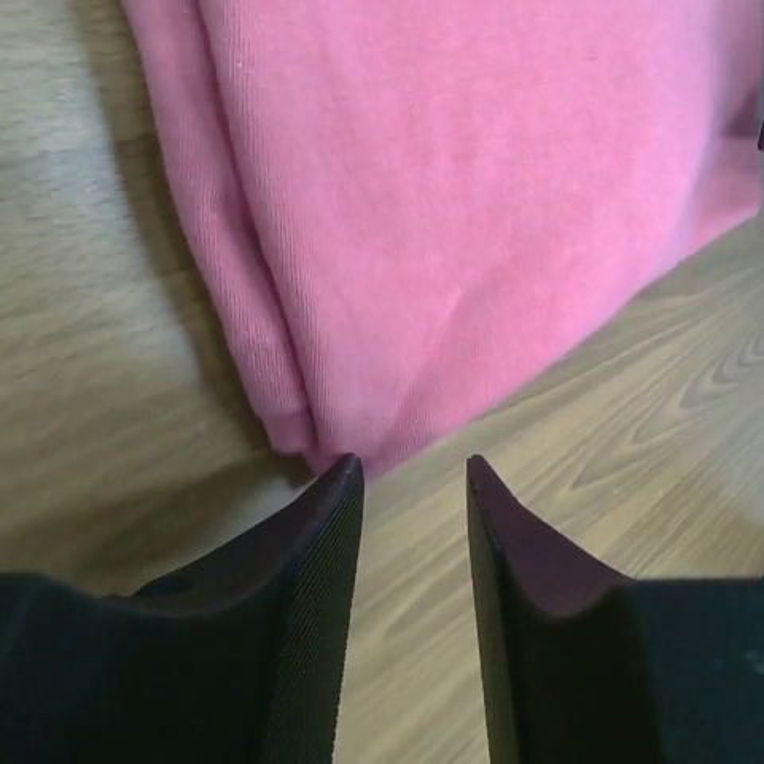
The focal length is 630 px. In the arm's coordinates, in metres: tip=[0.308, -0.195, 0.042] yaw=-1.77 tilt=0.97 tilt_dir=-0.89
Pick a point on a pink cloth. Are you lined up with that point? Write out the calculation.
Pink cloth: at (424, 191)
Spot straight below the gripper: (375, 456)
Error right in the image: about 0.015 m
Error up in the image: about 0.065 m
Image right, in the arm's axes = (cos(yaw), sin(yaw)) = (cos(-1.77), sin(-1.77)) = (-0.198, -0.980)
Image up, in the arm's axes = (-sin(yaw), cos(yaw)) = (0.980, -0.198)
Move = error right * image right + error up * image up = 0.015 * (-0.198, -0.980) + 0.065 * (0.980, -0.198) = (0.061, -0.028) m
New position = tip + move = (0.308, -0.195) + (0.061, -0.028) = (0.369, -0.223) m
Length of the move = sqrt(0.061^2 + (-0.028)^2) = 0.067 m
Lined up (within 0.02 m)? 0.067 >= 0.02, so no
